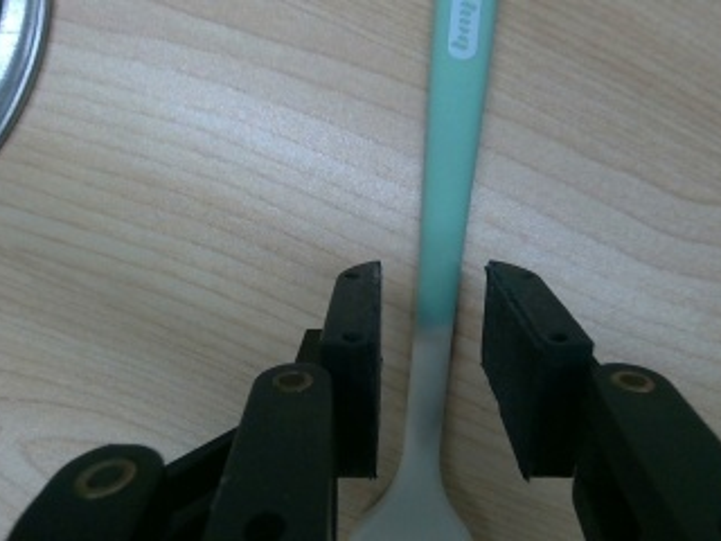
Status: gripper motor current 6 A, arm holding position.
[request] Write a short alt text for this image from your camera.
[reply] A black robot gripper positioned over a two-tone utensil on a wooden surface.
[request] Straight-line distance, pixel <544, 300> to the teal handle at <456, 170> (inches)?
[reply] 1.5 inches
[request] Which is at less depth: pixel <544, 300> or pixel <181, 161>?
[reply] pixel <544, 300>
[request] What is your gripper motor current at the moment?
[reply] It's 6 A.
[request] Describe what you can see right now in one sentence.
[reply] A teal and whitish spoon-like utensil lies on a light wood-grain surface between my two black gripper fingers, with the edge of a shiny metal object at the top left.
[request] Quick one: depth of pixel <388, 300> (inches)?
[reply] 4.5 inches
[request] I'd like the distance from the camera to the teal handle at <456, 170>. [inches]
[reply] 4.2 inches
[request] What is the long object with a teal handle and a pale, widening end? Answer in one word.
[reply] Spoon
